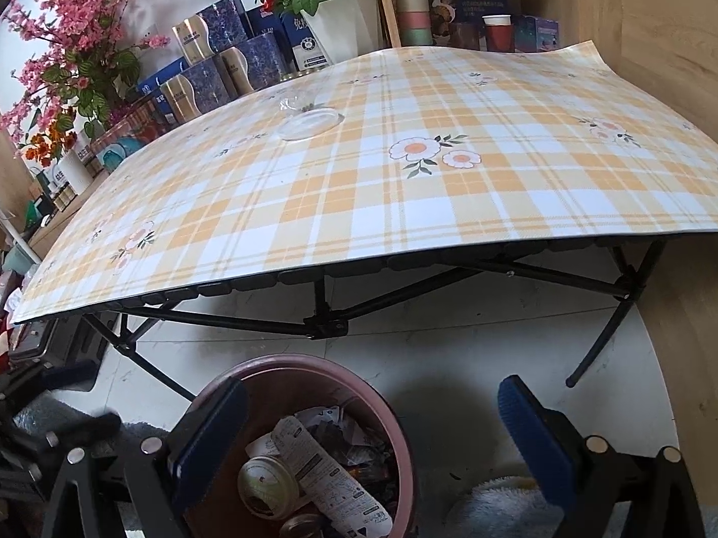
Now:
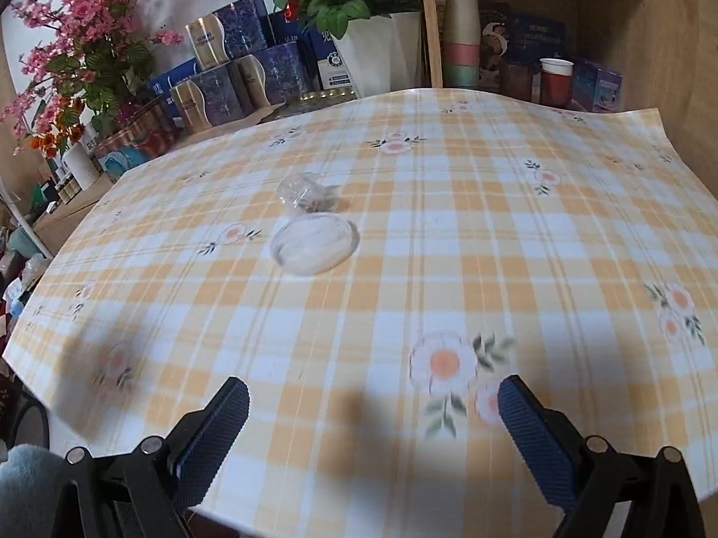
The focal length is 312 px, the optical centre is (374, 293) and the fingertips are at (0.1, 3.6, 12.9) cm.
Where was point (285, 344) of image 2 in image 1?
[293, 167]
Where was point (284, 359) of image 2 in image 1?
[294, 172]
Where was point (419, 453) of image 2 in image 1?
[405, 185]
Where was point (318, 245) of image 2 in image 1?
[313, 123]
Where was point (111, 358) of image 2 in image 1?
[133, 237]
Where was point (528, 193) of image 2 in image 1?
[471, 85]
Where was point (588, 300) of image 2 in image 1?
[522, 119]
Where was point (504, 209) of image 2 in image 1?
[452, 93]
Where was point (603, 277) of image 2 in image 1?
[534, 111]
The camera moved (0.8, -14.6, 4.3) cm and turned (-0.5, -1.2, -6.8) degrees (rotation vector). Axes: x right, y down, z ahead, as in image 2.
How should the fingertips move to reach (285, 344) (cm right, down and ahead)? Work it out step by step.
Match in image 1: (293, 167)
Lens distortion: too large to triangulate
Depth by eye ≈ 19.2 cm
Right of the camera ≈ -5.7 cm
Down from the camera ≈ 3.2 cm
Offset = (right, down, depth) - fingertips = (-5.7, 3.2, 19.2) - (0.1, 3.6, 12.9) = (-5.8, -0.4, 6.3) cm
Would closing now pinch that exact spot? no
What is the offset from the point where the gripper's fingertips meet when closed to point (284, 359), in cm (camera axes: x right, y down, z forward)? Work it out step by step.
Match in image 1: (294, 172)
Lens distortion: too large to triangulate
Depth by eye ≈ 18.5 cm
Right of the camera ≈ -5.6 cm
Down from the camera ≈ 4.1 cm
Offset = (right, down, depth) - fingertips = (-5.6, 4.1, 18.5) - (0.1, 3.6, 12.9) = (-5.7, 0.5, 5.6) cm
Would closing now pinch that exact spot? no
